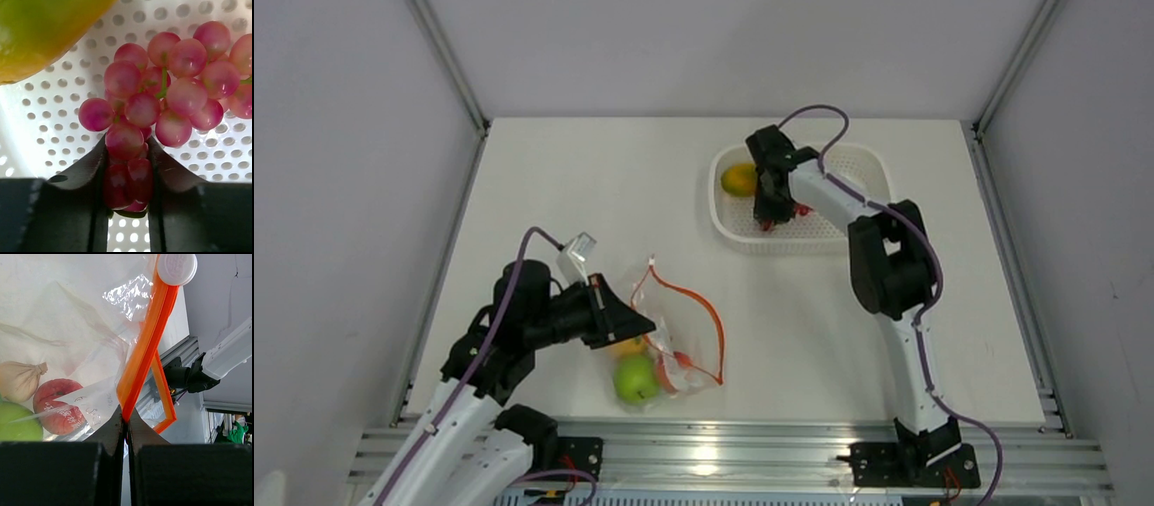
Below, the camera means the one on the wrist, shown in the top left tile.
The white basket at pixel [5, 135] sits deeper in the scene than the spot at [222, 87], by six centimetres.
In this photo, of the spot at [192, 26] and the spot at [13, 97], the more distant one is the spot at [13, 97].
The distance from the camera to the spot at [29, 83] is fifteen centimetres.
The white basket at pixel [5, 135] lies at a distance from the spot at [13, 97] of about three centimetres.
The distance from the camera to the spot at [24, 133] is sixteen centimetres.
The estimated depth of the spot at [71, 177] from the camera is nine centimetres.
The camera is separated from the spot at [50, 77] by fourteen centimetres.
